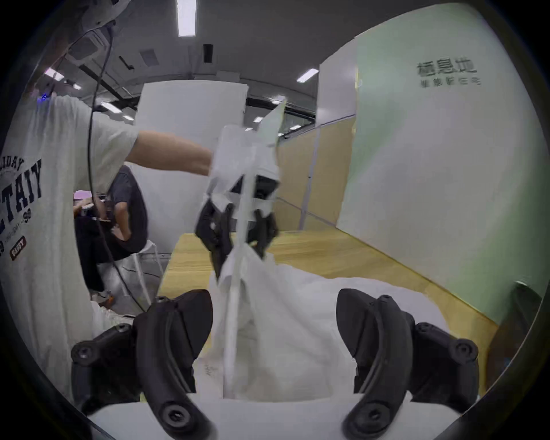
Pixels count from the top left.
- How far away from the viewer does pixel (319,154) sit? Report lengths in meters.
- Roughly 1.067 meters.
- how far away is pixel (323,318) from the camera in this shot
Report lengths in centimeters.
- Close to 26.1 centimeters.
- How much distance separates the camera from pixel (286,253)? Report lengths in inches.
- I'd say 21.2 inches.
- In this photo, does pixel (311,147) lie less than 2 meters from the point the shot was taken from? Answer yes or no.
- Yes.
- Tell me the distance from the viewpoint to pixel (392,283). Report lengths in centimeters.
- The depth is 38.4 centimeters.
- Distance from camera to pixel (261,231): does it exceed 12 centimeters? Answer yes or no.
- Yes.
